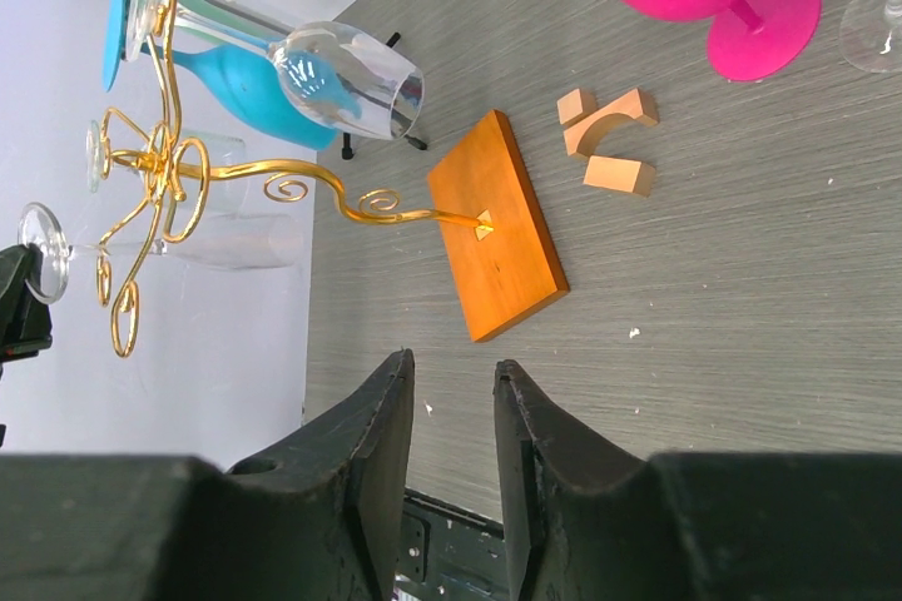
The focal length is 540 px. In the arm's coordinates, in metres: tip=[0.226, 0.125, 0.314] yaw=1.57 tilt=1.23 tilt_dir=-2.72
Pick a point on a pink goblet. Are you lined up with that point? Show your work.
Pink goblet: at (763, 30)
Spot straight below the gripper: (814, 377)
Gap right in the image ≈ -0.007 m
Gap up in the image ≈ 0.243 m
Image right, in the arm's axes = (cos(yaw), sin(yaw)) = (cos(1.57), sin(1.57)) = (0.001, 1.000)
Image up, in the arm's axes = (-sin(yaw), cos(yaw)) = (-1.000, 0.001)
Move = gap right × image right + gap up × image up = -0.007 × (0.001, 1.000) + 0.243 × (-1.000, 0.001) = (-0.243, -0.007) m
New position = tip + move = (0.226, 0.125) + (-0.243, -0.007) = (-0.017, 0.118) m
Length of the move = √((-0.243)² + (-0.007)²) = 0.243 m
Lined up (within 0.02 m)? 0.243 ≥ 0.02, so no
